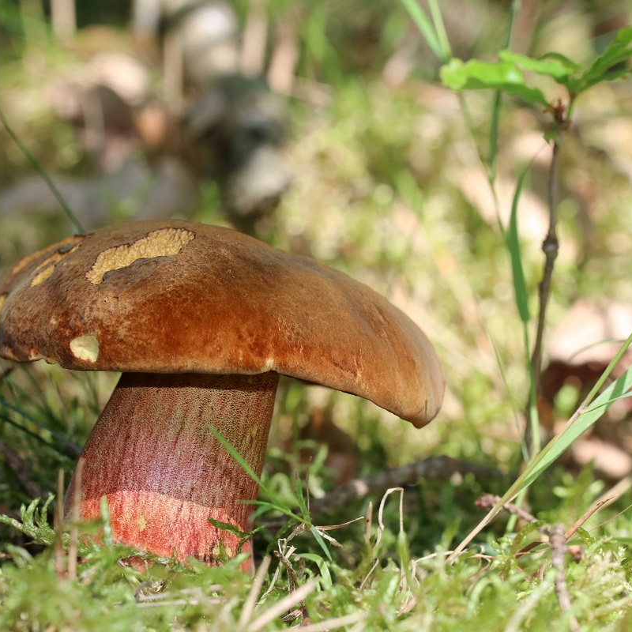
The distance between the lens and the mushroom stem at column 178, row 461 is 24.9 centimeters.
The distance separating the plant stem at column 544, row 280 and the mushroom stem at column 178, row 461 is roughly 12.7 centimeters.
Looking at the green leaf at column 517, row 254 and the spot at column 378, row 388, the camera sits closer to the spot at column 378, row 388.
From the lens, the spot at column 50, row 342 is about 22.1 centimeters away.
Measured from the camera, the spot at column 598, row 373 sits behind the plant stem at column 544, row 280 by 11.5 centimeters.
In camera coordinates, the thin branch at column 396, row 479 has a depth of 30.1 centimeters.
